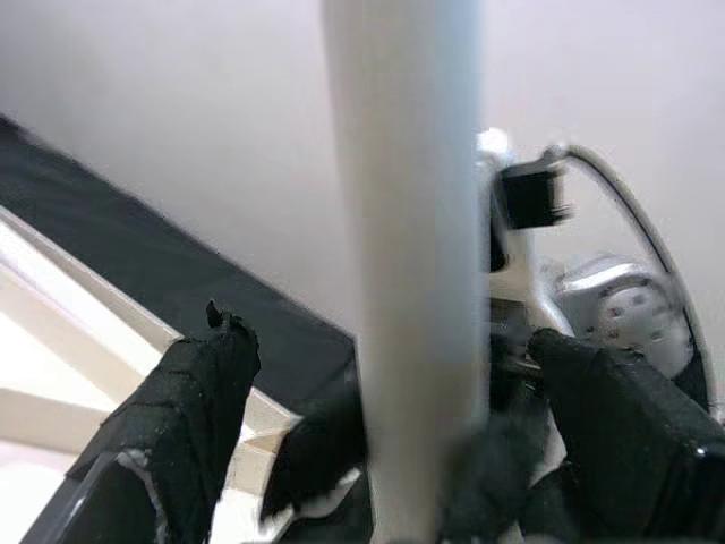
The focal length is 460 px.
Give me the range from the camera to point x=426, y=209. Measure in meters.

0.083

camera to point x=354, y=197 distance pls
Measure in meters.

0.084

Distance of point x=538, y=317 relative to point x=358, y=416, in meters?

0.113

Give an estimate of the distance between point x=426, y=209 and point x=298, y=440. Measure in meters.

0.060

From the camera, how far is point x=298, y=440, in meters?

0.104

Quick one: depth of point x=237, y=57, in meters?

0.575

Does the camera see point x=538, y=317 from a shorter distance than point x=39, y=415?

yes

